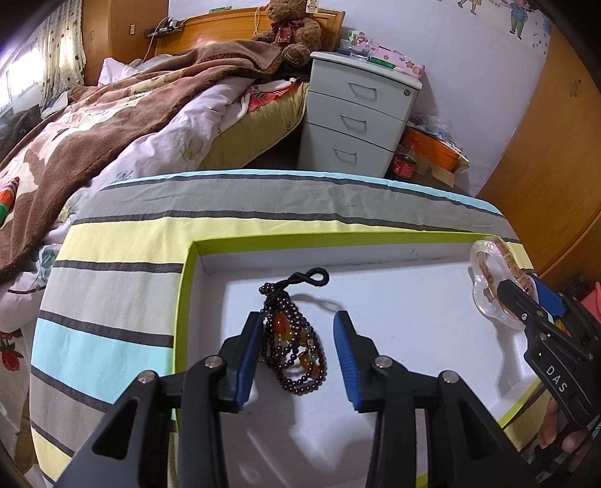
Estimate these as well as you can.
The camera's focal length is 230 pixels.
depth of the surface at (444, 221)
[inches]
about 8.3 inches
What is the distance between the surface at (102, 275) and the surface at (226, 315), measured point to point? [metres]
about 0.109 metres
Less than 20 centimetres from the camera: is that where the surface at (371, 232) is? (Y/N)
Y
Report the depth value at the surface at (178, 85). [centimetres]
about 50.0 centimetres
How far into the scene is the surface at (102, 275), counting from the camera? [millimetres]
about 131 millimetres
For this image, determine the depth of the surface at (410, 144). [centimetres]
about 87.2 centimetres
